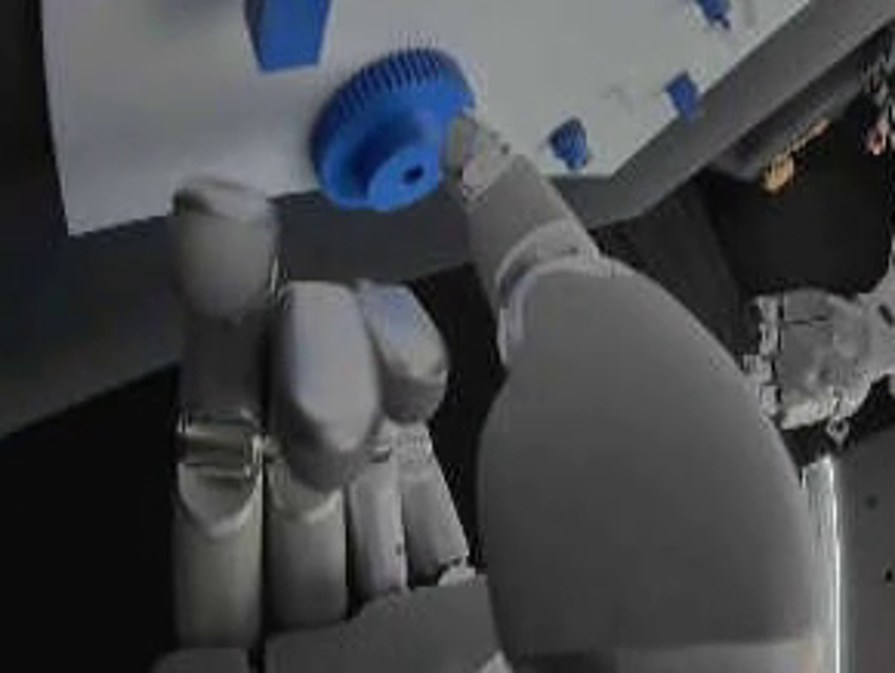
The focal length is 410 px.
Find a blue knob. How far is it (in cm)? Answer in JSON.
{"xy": [378, 146], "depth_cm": 12.2}
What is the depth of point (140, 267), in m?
0.131
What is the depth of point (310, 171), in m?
0.140
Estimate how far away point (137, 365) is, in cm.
18.2
